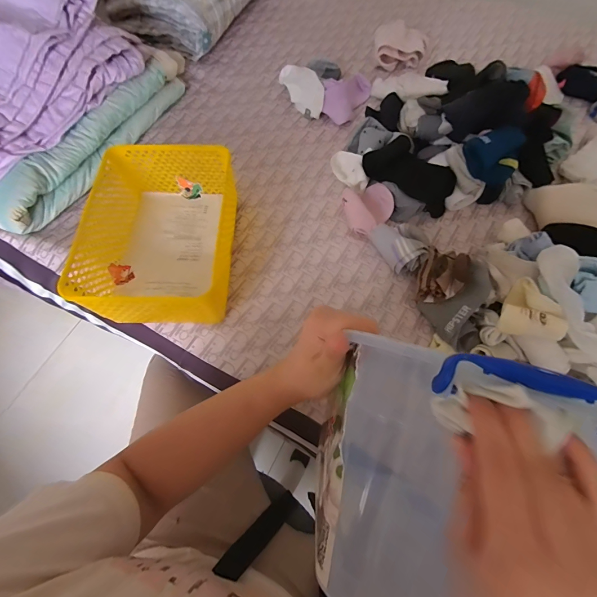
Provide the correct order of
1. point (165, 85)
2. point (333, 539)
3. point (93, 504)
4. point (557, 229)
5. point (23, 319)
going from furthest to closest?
point (23, 319) → point (165, 85) → point (557, 229) → point (93, 504) → point (333, 539)

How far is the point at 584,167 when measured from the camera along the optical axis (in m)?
0.596

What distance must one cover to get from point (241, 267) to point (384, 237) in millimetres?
253

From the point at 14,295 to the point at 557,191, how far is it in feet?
4.920

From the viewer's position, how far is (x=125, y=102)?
621 millimetres

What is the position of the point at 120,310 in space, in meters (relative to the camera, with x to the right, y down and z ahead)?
(-0.256, 0.017, 0.456)

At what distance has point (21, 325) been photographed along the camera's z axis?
3.487 ft

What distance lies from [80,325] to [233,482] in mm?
874

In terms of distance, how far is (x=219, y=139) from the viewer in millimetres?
683

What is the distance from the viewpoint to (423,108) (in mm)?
579

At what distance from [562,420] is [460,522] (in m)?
0.081

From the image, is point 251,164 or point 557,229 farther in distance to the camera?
point 251,164

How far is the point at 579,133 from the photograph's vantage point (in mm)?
629

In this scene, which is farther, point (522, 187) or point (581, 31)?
point (581, 31)

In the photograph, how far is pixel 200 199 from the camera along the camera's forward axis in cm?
60.9

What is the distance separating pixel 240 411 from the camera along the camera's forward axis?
12.09 inches

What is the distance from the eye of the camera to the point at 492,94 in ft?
1.712

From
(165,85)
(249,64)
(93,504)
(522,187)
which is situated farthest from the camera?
(249,64)

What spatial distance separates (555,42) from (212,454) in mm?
1089

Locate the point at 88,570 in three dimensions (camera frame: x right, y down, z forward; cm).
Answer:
(-15.6, 20.2, 23.5)

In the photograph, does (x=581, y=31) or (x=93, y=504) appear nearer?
(x=93, y=504)

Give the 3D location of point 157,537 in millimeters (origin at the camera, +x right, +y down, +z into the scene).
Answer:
(-179, 304, 403)

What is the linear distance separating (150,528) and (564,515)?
358 millimetres
